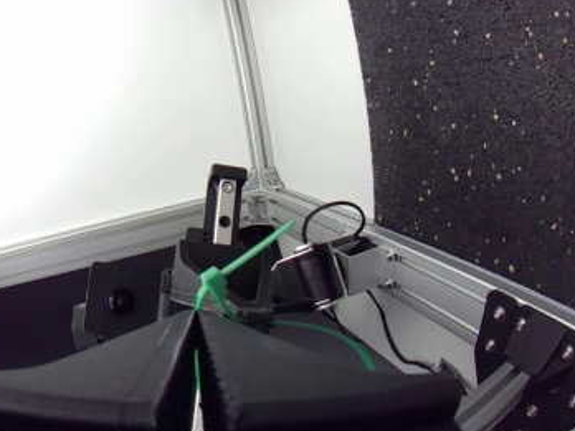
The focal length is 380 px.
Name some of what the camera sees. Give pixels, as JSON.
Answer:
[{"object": "black speckled mat", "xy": [547, 106]}, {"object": "green cable tie", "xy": [220, 278]}]

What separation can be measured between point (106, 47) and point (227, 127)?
315mm

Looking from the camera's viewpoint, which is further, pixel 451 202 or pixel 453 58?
pixel 451 202

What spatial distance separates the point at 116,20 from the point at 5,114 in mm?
301

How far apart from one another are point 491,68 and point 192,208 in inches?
24.72

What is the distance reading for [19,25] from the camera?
539mm

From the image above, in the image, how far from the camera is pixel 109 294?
195mm

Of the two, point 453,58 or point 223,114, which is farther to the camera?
point 223,114

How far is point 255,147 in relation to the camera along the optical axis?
81.5 cm

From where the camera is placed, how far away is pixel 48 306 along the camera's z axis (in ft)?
7.05

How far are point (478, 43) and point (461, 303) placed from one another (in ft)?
0.88

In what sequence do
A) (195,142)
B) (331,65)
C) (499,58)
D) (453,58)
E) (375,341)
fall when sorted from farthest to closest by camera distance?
(195,142), (375,341), (331,65), (453,58), (499,58)

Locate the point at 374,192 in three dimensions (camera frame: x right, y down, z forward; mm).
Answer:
(124, -32, 524)

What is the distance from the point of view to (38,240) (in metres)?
0.64

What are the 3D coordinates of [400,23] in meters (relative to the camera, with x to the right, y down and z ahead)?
(0.142, -0.217, 0.384)

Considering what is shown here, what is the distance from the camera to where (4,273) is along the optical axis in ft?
1.97

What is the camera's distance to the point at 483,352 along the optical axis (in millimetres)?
347

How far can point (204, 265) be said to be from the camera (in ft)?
0.58
